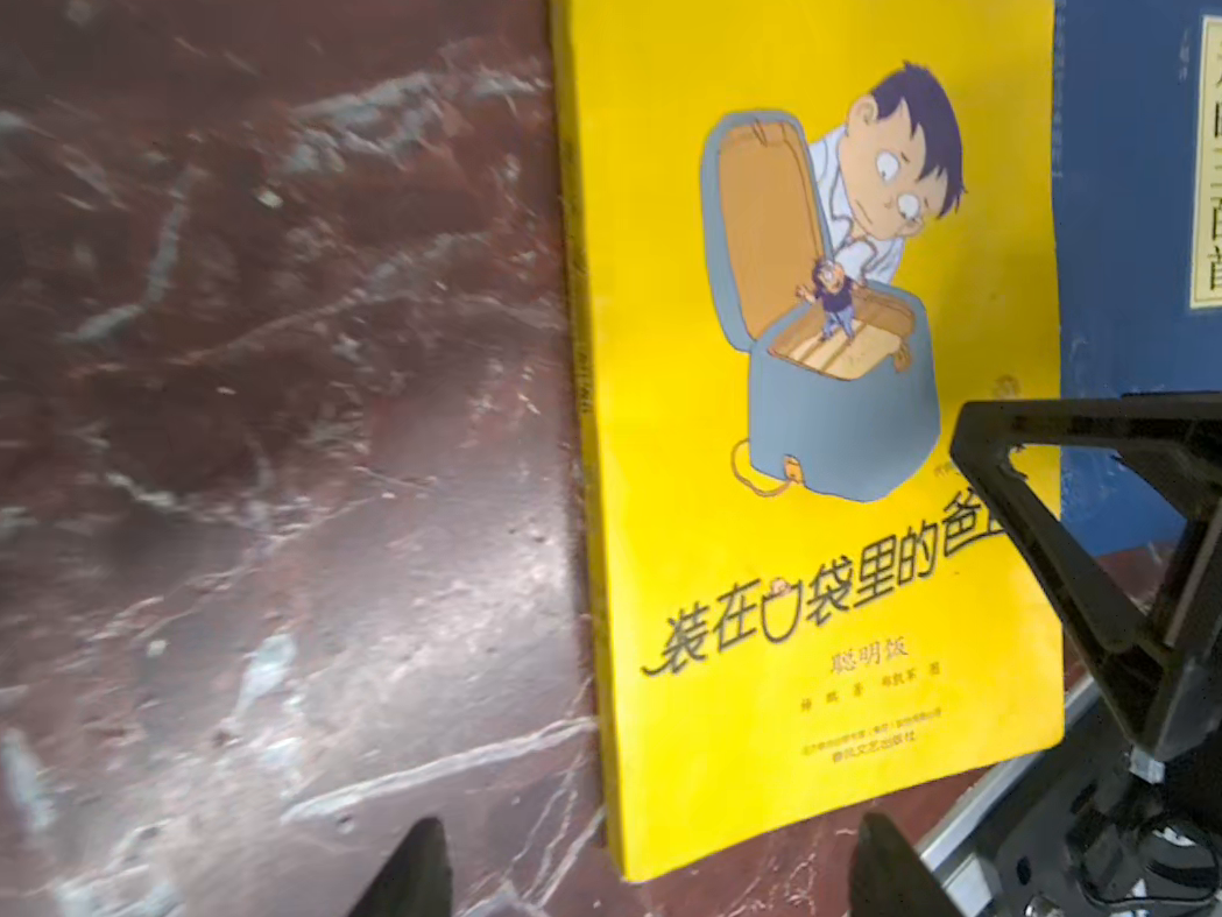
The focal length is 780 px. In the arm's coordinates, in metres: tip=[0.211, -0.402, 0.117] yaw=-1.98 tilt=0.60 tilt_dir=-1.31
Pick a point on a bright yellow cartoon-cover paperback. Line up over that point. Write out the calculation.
Bright yellow cartoon-cover paperback: at (803, 107)
Spot straight below the gripper: (448, 591)
Offset right in the picture ≈ 0.088 m
Offset up in the picture ≈ 0.108 m
Picture right, in the arm's axes = (cos(yaw), sin(yaw)) = (cos(-1.98), sin(-1.98)) = (-0.398, -0.917)
Picture up, in the arm's axes = (-sin(yaw), cos(yaw)) = (0.917, -0.398)
Move = offset right × picture right + offset up × picture up = 0.088 × (-0.398, -0.917) + 0.108 × (0.917, -0.398) = (0.064, -0.124) m
Target = tip + move = (0.211, -0.402) + (0.064, -0.124) = (0.275, -0.526) m
Distance to move = √(0.064² + (-0.124)²) = 0.140 m
Lined up before moving (within 0.02 m)? 0.140 ≥ 0.02, so no
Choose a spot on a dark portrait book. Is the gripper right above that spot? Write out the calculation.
Dark portrait book: at (1167, 20)
Spot straight below the gripper: (448, 591)
Offset right in the picture ≈ 0.237 m
Offset up in the picture ≈ 0.150 m
Picture right, in the arm's axes = (cos(yaw), sin(yaw)) = (cos(-1.98), sin(-1.98)) = (-0.398, -0.917)
Picture up, in the arm's axes = (-sin(yaw), cos(yaw)) = (0.917, -0.398)
Move = offset right × picture right + offset up × picture up = 0.237 × (-0.398, -0.917) + 0.150 × (0.917, -0.398) = (0.043, -0.277) m
Target = tip + move = (0.211, -0.402) + (0.043, -0.277) = (0.254, -0.679) m
Distance to move = √(0.043² + (-0.277)²) = 0.280 m
Lined up (within 0.02 m)? 0.280 ≥ 0.02, so no
